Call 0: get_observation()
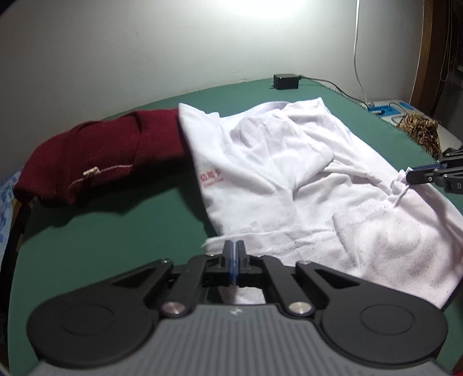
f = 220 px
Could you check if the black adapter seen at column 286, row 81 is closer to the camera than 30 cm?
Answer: No.
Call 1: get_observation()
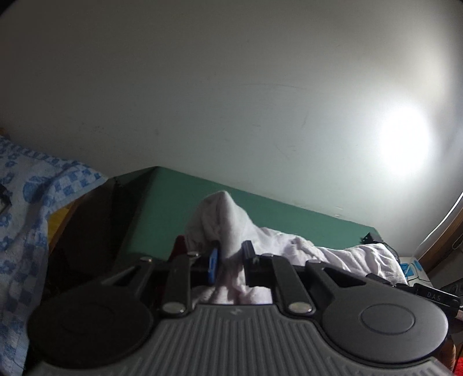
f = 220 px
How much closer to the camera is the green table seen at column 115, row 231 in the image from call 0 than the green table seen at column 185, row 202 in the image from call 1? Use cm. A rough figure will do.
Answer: 23 cm.
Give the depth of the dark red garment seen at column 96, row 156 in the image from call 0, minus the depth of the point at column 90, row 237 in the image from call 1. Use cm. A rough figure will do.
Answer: -35 cm.
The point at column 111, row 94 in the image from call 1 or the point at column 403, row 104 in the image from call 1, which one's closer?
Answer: The point at column 111, row 94 in the image from call 1.
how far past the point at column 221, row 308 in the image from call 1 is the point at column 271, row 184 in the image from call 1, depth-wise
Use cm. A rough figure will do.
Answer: Approx. 54 cm.
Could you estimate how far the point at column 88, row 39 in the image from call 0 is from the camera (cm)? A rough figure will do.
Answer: Approx. 35 cm.
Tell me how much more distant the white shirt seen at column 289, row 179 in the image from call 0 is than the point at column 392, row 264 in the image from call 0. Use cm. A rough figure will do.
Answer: Approx. 8 cm.
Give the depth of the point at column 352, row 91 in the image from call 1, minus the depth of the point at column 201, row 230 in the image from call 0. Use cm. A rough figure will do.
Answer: 25 cm.
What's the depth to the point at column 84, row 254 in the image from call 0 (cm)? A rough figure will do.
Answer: Approx. 20 cm.
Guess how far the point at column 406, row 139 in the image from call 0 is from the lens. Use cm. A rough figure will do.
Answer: Approx. 36 cm.
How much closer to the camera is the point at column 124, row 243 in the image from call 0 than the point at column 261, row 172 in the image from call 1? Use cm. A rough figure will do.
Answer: 36 cm.
